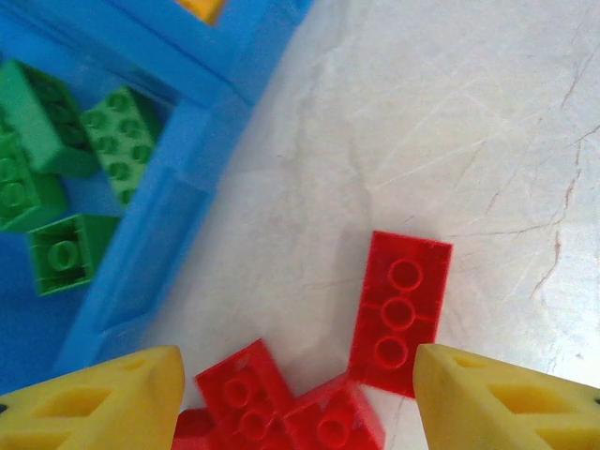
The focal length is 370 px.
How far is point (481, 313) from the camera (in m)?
0.159
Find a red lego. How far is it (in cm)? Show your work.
Pixel: (407, 267)
Edges: (384, 389), (413, 237)
Apparent size = √((413 − 384)² + (389 − 237)²) = 155 px
Actual size ≈ 6.3 cm
Depth = focal length × actual size ÷ apparent size = 370 × 6.3 ÷ 155 = 15.0 cm
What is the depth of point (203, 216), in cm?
17.5
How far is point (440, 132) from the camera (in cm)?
16.7
